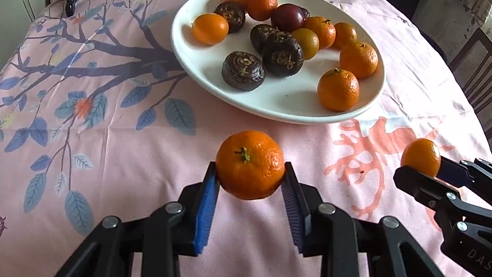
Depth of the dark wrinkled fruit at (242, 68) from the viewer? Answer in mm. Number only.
188
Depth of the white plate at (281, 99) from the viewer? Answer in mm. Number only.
202
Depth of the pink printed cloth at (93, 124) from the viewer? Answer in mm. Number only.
167
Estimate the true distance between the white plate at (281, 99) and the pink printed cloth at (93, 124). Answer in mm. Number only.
183
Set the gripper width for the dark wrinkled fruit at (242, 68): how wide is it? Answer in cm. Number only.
3.9
